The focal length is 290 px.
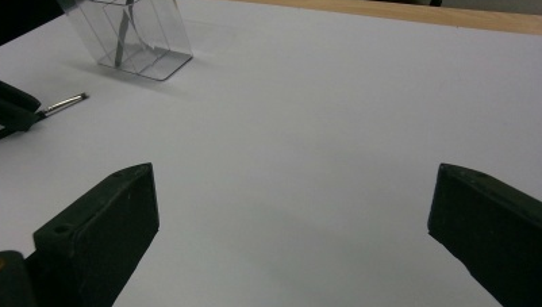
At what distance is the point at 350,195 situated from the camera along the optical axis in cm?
20.9

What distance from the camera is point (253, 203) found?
0.698 ft

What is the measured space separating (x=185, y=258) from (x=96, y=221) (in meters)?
0.14

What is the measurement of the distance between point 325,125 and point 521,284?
0.652 feet

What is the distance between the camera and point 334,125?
0.845ft

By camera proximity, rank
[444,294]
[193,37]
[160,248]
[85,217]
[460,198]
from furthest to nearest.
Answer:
[193,37], [160,248], [444,294], [460,198], [85,217]

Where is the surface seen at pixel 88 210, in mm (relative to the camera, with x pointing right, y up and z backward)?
(-40, -12, -63)

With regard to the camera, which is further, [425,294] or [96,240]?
[425,294]

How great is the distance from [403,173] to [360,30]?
21.8cm

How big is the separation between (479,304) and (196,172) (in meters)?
0.20

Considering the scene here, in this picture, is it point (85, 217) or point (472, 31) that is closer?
point (85, 217)

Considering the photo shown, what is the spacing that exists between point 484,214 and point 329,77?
24.6 centimetres

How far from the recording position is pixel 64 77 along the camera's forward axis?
1.195 feet

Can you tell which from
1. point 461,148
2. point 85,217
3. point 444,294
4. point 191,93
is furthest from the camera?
point 191,93

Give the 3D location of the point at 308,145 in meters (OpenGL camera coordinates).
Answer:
(0.031, 0.007, -0.245)

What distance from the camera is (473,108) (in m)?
0.25

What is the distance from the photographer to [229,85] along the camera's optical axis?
1.028 feet

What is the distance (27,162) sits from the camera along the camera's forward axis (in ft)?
0.88

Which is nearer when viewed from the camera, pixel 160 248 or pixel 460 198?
pixel 460 198

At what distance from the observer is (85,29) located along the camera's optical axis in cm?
33.1

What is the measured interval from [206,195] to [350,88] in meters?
0.17

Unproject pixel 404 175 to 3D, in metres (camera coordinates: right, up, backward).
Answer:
(0.097, -0.016, -0.215)

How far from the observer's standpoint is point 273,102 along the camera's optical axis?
0.942 feet
